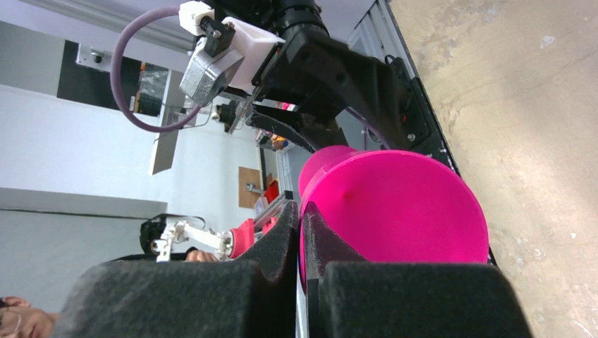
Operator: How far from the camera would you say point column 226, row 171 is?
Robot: In camera coordinates, point column 226, row 171 has a depth of 289.9 cm.
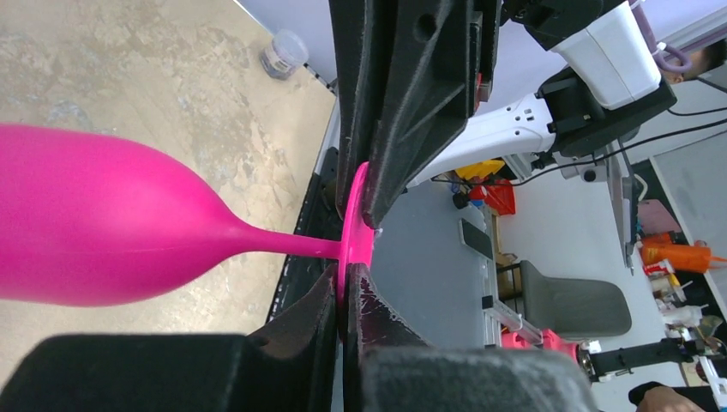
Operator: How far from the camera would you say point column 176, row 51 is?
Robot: In camera coordinates, point column 176, row 51 has a depth of 47.7 cm.
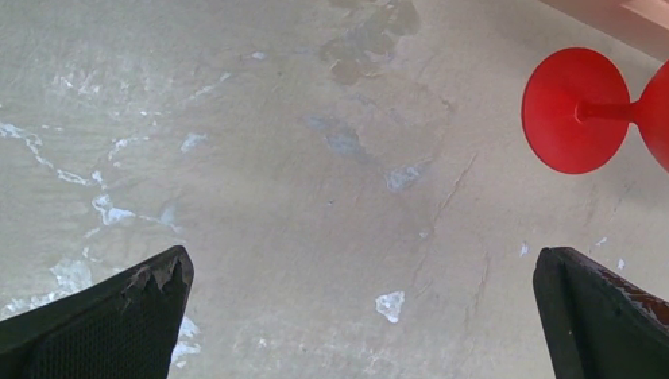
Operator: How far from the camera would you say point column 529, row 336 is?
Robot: In camera coordinates, point column 529, row 336 has a depth of 33.7 cm.
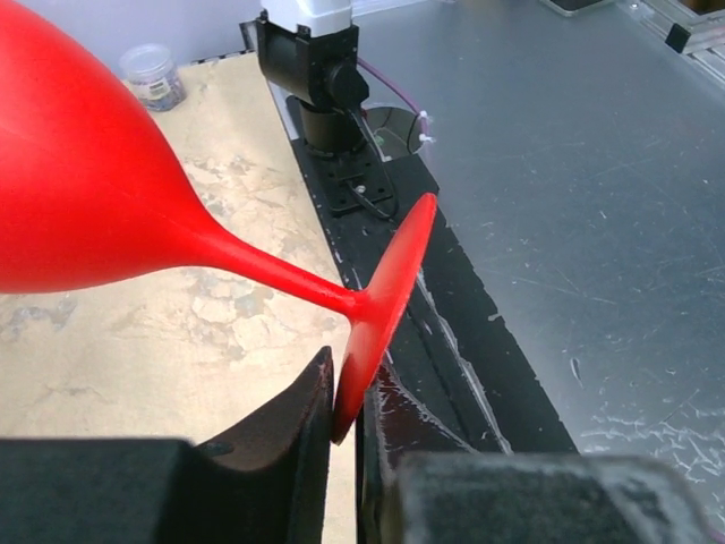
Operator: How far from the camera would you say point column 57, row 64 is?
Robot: In camera coordinates, point column 57, row 64 has a depth of 11.1 cm.
